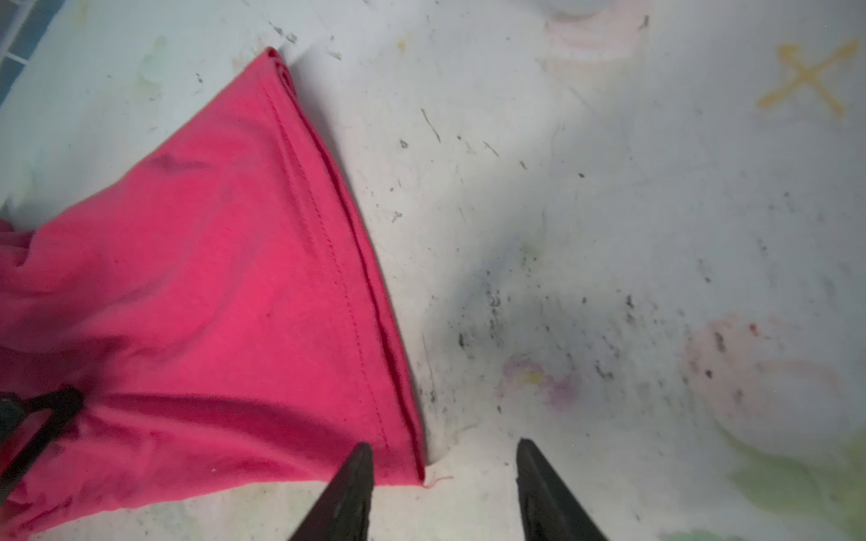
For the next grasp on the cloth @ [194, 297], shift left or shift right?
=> left
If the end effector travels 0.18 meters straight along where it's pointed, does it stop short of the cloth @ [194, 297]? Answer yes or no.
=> no
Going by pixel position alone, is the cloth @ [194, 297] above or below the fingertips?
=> above
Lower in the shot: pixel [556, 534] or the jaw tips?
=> pixel [556, 534]
